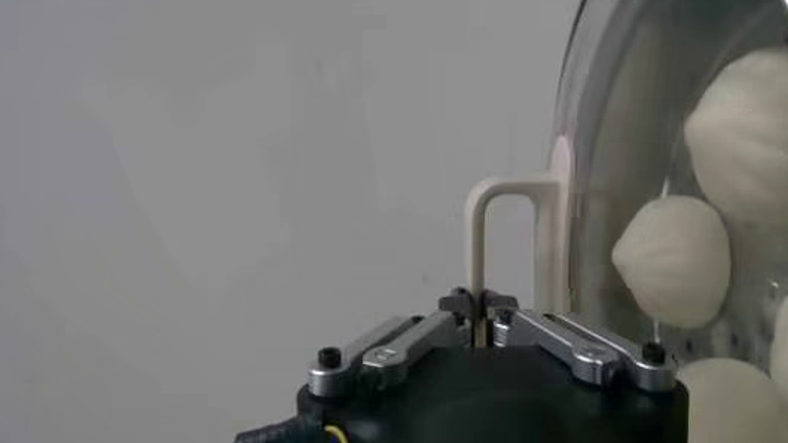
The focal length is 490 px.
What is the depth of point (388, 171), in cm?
55.1
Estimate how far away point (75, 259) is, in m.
0.559
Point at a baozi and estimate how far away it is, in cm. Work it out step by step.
Position in the image: (672, 249)
Edge pixels: (671, 196), (671, 324)
Size in pixels = 324 - 196 = 128 px
True size ≈ 7.3 cm
Distance from the camera = focal length × true size / size in pixels = 490 × 7.3 / 128 = 27.9 cm
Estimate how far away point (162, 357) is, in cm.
56.3
